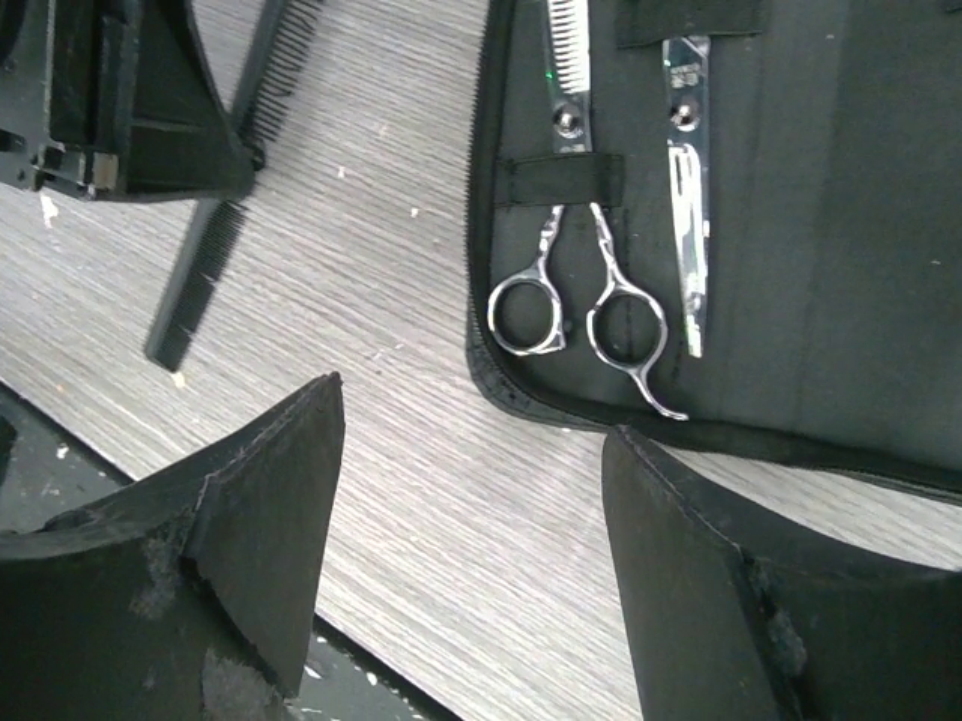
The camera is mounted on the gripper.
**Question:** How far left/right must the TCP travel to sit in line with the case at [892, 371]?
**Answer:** Right: 12.3 cm

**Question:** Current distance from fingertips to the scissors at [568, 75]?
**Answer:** Roughly 12.7 cm

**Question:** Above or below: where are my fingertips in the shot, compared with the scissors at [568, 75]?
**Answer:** Below

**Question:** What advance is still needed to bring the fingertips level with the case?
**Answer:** Roughly 3.5 cm

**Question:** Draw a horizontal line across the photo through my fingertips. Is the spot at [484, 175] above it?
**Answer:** Yes

